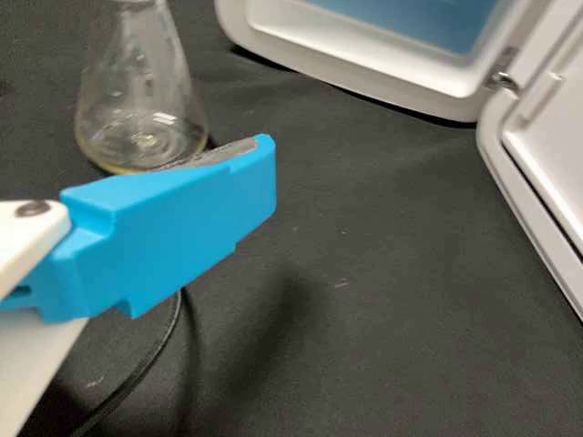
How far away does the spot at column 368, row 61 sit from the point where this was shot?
~14.2in.
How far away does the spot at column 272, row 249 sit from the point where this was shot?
~9.7in.
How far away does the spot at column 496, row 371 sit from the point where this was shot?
~8.6in.
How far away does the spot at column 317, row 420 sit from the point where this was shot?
~7.4in.
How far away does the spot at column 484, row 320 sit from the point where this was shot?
~9.3in.
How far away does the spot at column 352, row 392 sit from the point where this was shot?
~7.8in.
